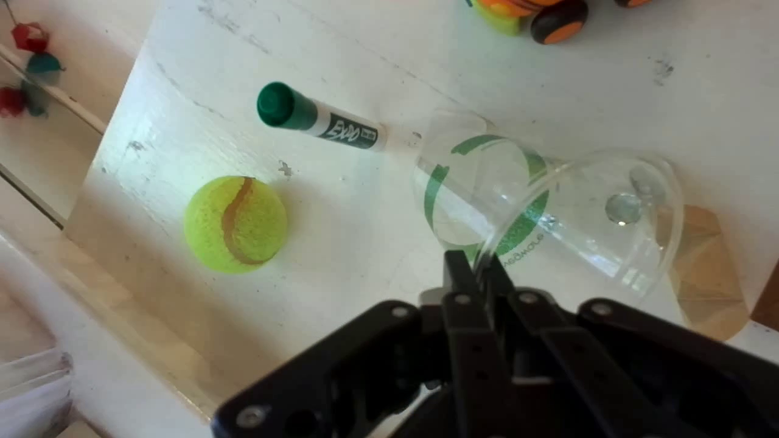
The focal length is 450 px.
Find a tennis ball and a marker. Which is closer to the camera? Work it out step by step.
Tennis ball: at (236, 213), depth ≈ 26.2 cm
Marker: at (290, 111), depth ≈ 18.1 cm
Compare the depths: 18.1 < 26.2
Answer: marker
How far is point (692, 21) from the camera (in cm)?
23.0
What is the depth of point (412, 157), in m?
0.28
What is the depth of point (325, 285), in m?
0.31
